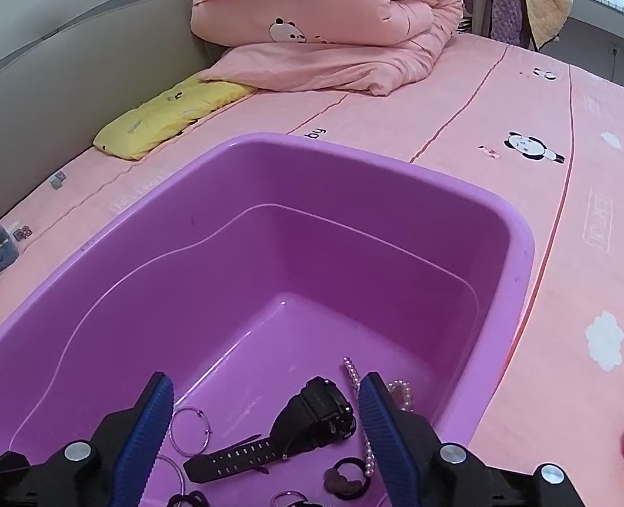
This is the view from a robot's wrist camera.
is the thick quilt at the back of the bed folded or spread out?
folded up
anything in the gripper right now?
nothing, jaws are open and empty
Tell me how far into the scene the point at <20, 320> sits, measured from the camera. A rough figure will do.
179 mm
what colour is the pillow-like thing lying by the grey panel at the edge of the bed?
It's yellow.
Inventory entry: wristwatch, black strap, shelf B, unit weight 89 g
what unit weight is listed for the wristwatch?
89 g
